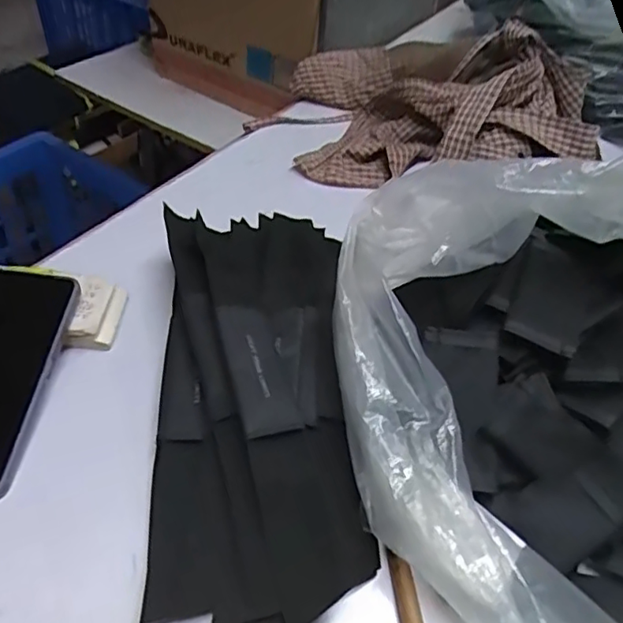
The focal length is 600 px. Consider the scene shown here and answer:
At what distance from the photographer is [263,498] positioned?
1.172 ft

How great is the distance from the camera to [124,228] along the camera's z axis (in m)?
0.55

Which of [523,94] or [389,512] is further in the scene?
[523,94]

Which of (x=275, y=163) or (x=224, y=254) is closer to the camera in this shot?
(x=224, y=254)

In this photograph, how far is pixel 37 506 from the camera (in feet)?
1.24

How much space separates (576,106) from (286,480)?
583 mm

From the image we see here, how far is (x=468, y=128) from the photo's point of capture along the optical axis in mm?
649

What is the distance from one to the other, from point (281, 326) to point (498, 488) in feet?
0.59

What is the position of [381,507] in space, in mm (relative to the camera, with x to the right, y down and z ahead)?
(41, 115, 352)

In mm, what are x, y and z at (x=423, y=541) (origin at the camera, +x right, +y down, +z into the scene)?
(63, 128, 333)

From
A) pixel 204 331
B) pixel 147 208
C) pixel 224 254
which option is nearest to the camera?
pixel 204 331

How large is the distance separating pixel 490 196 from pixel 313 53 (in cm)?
45.6

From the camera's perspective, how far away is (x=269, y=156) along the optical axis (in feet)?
2.18

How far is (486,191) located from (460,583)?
0.25 m

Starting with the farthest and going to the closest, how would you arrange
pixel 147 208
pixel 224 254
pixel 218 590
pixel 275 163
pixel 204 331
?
pixel 275 163 → pixel 147 208 → pixel 224 254 → pixel 204 331 → pixel 218 590

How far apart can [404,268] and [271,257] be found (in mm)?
114

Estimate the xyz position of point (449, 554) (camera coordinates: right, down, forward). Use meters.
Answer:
(0.074, 0.131, 0.321)

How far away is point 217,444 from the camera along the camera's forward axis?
38.0cm

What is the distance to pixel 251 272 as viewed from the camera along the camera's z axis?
46.7 centimetres

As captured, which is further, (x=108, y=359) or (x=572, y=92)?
(x=572, y=92)

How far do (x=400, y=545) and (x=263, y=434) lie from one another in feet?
0.34

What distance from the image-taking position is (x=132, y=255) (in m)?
0.55

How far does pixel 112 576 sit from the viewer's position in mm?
346
